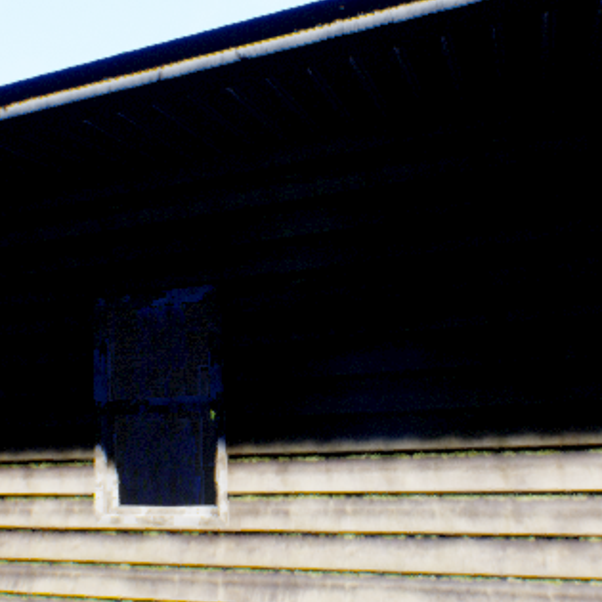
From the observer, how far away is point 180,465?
870 centimetres

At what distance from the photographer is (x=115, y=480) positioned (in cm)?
444

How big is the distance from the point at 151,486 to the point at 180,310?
252 centimetres

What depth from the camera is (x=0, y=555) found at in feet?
15.3

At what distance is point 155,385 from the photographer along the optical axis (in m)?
8.37

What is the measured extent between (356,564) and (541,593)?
1.07 m

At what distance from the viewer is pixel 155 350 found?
27.7ft

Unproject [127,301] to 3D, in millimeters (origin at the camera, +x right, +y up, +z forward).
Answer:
(-1233, -5, 4474)

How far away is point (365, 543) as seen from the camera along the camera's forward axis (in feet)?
12.0

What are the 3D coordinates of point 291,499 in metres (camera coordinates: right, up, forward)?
(-0.05, -1.26, 3.87)

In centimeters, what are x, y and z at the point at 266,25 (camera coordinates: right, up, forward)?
(-15, 124, 279)

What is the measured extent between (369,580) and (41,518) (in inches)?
98.0

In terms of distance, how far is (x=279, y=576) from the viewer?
3.84 metres

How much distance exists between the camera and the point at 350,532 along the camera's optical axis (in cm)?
370

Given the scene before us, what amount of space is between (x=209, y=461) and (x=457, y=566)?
41.0 feet

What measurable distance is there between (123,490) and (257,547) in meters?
4.13

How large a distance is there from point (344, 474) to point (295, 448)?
1.20ft

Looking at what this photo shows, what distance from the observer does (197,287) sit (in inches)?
168
